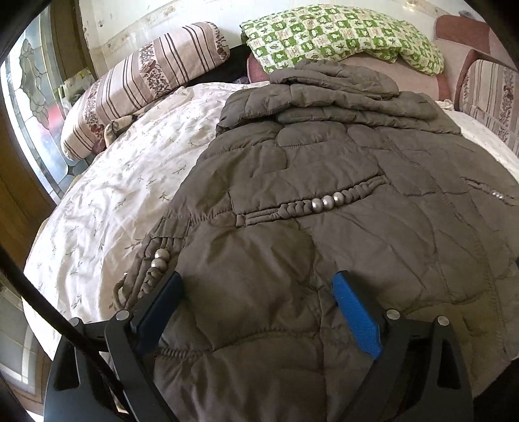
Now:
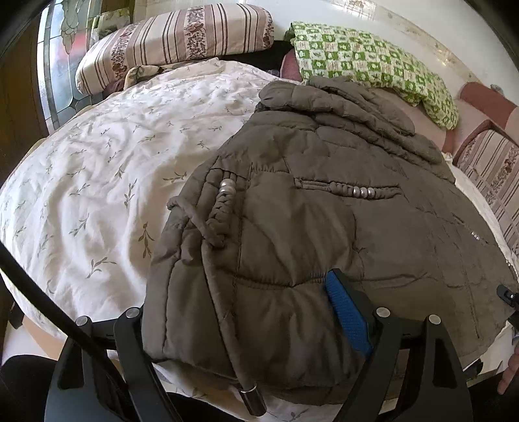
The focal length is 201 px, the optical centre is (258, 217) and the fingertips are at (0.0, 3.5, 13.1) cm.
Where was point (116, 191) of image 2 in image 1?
[98, 264]
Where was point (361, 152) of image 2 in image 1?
[331, 142]
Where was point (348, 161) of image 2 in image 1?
[311, 163]
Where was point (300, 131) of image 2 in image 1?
[253, 146]
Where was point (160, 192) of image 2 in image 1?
[123, 264]
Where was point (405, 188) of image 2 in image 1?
[392, 170]
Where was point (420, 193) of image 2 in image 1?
[416, 167]
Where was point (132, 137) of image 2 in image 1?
[110, 204]
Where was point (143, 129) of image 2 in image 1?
[117, 193]
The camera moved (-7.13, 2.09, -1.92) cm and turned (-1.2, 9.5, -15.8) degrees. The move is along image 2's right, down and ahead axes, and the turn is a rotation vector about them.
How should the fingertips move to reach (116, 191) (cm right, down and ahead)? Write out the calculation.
In image 1: (98, 264)
Lens distortion: too large to triangulate
Depth ≈ 14.6 cm
Right of the camera ≈ -12.7 cm
Down from the camera ≈ -2.4 cm
From the fingertips = (right, down, depth) − fingertips = (-12.7, -2.4, 14.6) − (0.0, 3.5, 13.1) = (-12.7, -5.9, 1.5) cm
Is that point where the fingertips would close? no
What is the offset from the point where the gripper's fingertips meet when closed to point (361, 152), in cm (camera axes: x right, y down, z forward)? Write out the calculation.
In image 1: (331, 142)
Lens distortion: too large to triangulate
Depth ≈ 23.2 cm
Right of the camera ≈ 13.8 cm
Down from the camera ≈ -8.8 cm
From the fingertips = (right, down, depth) − fingertips = (13.8, -8.8, 23.2) − (0.0, 3.5, 13.1) = (13.8, -12.3, 10.1) cm
Is that point where the fingertips would close? no
